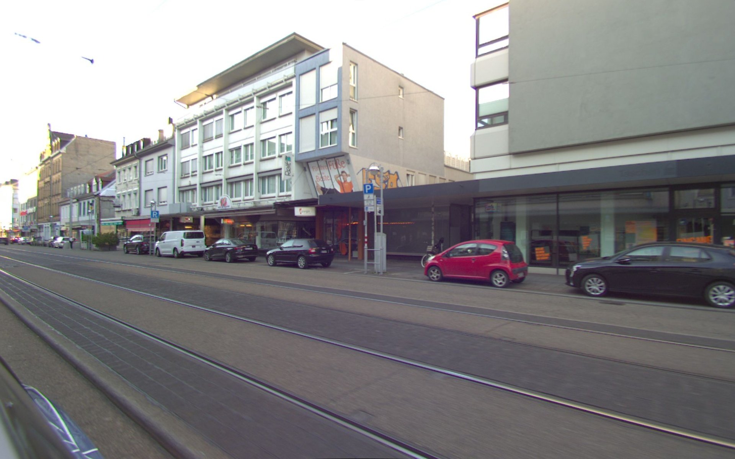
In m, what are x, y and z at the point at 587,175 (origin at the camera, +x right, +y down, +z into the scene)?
(7.36, -1.68, 12.49)

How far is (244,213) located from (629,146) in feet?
71.6

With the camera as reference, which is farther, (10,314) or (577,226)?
(577,226)

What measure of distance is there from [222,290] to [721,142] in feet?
50.6

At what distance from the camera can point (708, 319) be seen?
729 cm

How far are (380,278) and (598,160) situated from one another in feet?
29.8

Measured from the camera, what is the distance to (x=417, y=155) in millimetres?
28486

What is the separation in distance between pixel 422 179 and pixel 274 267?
14212 mm

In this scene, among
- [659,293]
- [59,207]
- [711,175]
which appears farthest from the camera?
[59,207]

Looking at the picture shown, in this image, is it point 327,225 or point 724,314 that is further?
point 327,225

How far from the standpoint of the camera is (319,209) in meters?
26.0

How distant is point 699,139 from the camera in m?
12.1

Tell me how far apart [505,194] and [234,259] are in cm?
1520

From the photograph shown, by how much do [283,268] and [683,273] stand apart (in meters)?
15.2

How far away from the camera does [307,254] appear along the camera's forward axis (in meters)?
18.0

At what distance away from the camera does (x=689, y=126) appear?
12077 millimetres

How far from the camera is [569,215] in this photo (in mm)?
17637

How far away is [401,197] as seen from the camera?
17.4m

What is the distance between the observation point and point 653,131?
41.6ft

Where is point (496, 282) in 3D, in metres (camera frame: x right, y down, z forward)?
(4.20, 1.66, 11.89)

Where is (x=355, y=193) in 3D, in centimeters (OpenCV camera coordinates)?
(-37, -211, 2363)

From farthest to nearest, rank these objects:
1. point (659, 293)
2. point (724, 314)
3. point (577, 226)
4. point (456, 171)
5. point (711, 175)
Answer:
point (456, 171), point (577, 226), point (711, 175), point (659, 293), point (724, 314)

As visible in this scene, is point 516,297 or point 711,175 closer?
point 516,297
